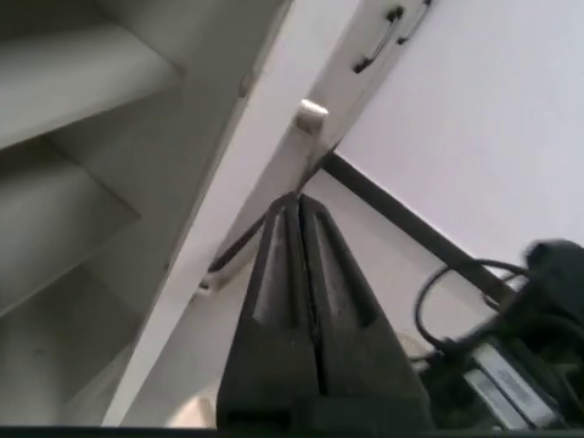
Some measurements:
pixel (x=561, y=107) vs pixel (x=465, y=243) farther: pixel (x=465, y=243)
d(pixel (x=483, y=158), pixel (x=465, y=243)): 20.7 centimetres
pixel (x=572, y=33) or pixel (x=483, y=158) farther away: pixel (x=483, y=158)
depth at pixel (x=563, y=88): 68.3 centimetres
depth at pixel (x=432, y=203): 88.4 centimetres
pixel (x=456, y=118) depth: 77.0 centimetres
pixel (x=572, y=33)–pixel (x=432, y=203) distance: 37.5 centimetres
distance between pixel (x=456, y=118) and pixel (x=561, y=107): 16.2 centimetres
